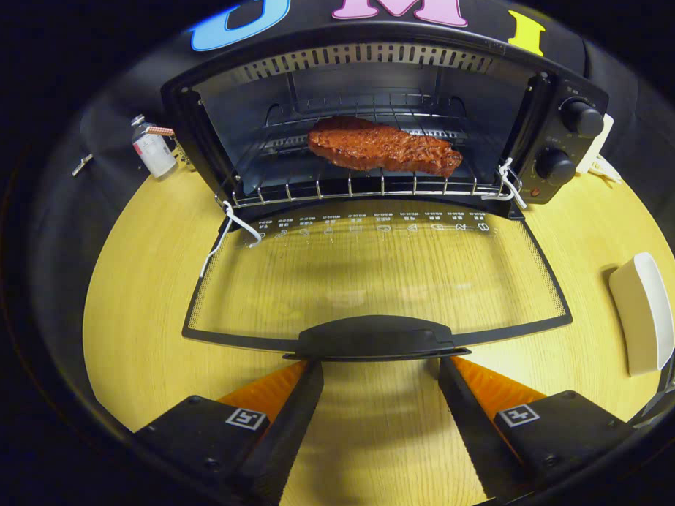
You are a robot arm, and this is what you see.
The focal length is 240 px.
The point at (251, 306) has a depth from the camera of 18.8 centimeters.
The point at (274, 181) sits 23.9 centimeters from the camera.
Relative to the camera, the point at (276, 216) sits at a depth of 23.9 centimeters.
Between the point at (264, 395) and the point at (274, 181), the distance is 22.1 centimeters.
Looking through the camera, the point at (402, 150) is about 13.8 centimeters away.
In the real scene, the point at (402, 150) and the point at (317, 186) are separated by 7.5 centimeters, point to point.
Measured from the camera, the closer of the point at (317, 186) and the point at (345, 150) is the point at (345, 150).
